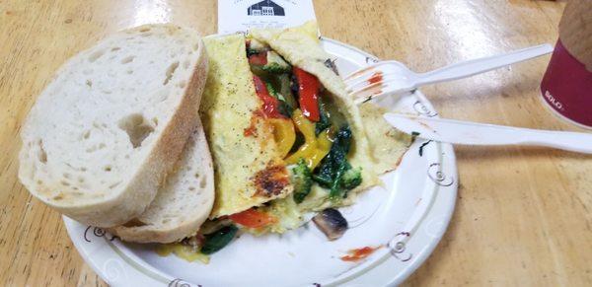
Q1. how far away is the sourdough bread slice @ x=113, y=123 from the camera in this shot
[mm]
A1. About 469 mm

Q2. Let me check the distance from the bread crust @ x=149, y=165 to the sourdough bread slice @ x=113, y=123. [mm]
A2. About 46 mm

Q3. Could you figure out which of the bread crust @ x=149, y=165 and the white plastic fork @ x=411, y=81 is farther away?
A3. The white plastic fork

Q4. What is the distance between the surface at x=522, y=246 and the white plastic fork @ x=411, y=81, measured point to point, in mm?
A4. About 135 mm

